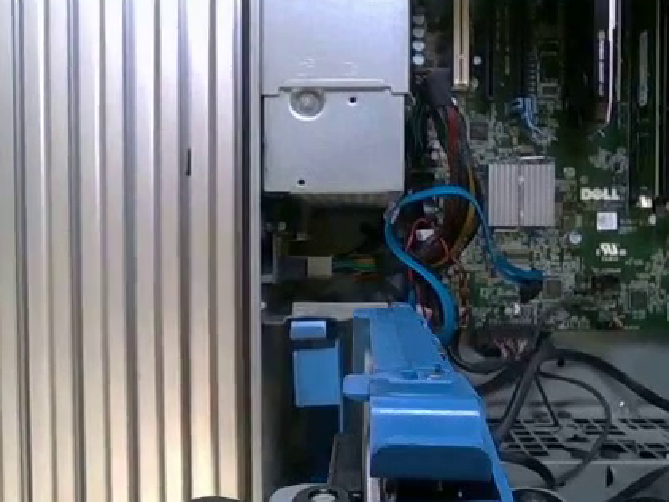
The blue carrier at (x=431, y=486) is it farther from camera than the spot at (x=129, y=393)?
no
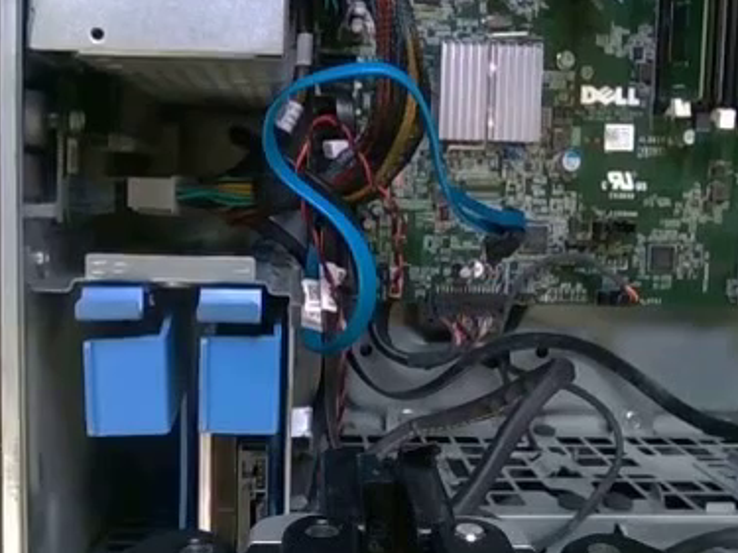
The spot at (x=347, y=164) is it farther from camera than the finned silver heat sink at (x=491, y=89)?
no
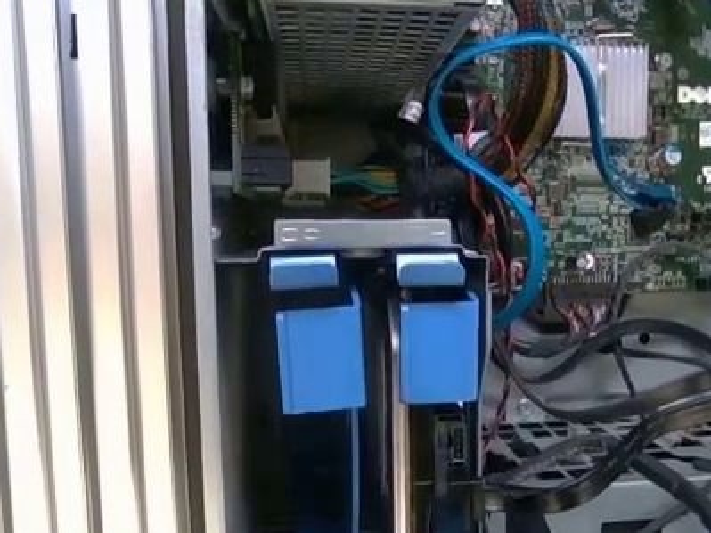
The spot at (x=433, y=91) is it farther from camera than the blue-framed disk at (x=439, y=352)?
yes
